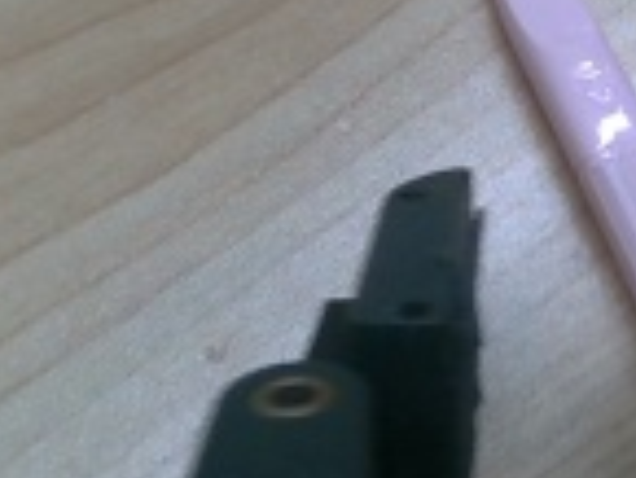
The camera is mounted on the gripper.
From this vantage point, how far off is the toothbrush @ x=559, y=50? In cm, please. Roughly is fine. That's 13 cm.
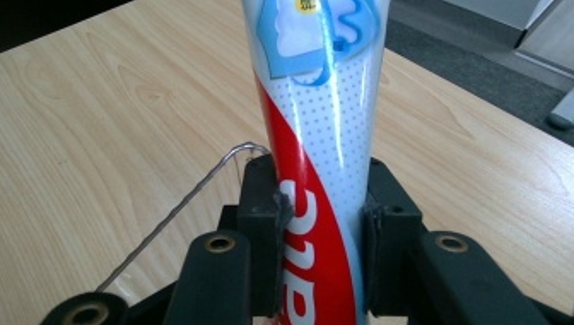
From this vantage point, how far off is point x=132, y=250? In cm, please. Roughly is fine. That's 23 cm.
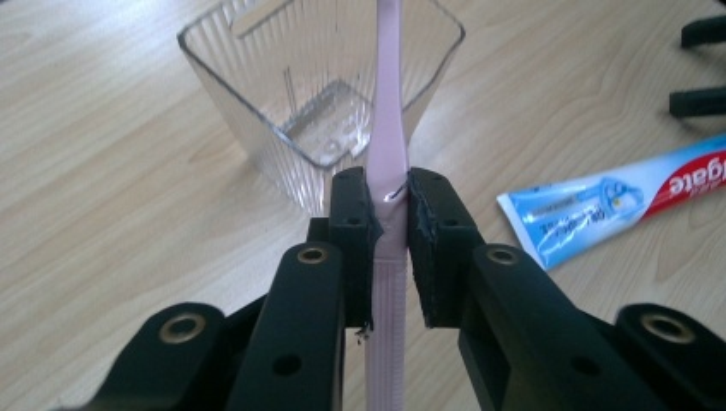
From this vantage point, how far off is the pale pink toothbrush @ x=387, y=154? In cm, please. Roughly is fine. That's 10 cm.
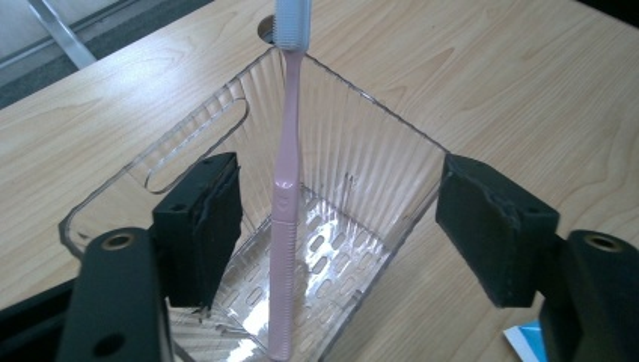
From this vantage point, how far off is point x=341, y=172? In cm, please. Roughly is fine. That's 19 cm.
